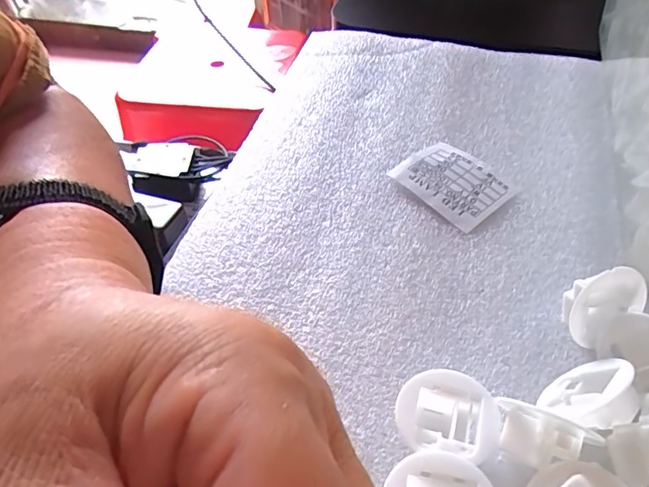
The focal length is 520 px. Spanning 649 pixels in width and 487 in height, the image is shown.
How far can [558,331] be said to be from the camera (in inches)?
7.94

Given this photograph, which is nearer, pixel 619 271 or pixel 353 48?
pixel 619 271

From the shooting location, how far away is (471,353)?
0.198 meters

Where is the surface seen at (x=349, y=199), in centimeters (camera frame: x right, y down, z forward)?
(1.2, -2.2, 25.7)

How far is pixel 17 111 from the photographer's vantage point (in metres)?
0.243

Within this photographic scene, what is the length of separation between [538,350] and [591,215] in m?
0.083

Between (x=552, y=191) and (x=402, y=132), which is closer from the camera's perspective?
(x=552, y=191)

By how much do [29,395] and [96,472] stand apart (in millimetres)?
20

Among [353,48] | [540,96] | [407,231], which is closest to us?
[407,231]

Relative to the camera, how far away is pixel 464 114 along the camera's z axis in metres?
0.299

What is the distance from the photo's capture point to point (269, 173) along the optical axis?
10.77 inches

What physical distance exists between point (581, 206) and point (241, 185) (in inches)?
6.55

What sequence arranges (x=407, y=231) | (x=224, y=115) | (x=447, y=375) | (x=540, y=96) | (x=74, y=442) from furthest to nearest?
(x=224, y=115) > (x=540, y=96) > (x=407, y=231) > (x=447, y=375) > (x=74, y=442)

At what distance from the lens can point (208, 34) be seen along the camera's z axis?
1.758m

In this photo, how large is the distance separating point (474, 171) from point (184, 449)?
214 mm

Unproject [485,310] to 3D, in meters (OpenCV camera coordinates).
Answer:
(0.065, 0.027, 0.211)

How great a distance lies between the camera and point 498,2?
458 millimetres

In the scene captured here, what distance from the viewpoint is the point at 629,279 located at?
18.7 centimetres

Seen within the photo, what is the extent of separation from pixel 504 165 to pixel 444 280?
0.271 ft

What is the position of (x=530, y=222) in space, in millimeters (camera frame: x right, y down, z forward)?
(97, -10, 242)

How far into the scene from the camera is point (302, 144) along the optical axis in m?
0.285

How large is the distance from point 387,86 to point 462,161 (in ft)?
0.275

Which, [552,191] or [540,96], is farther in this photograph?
[540,96]
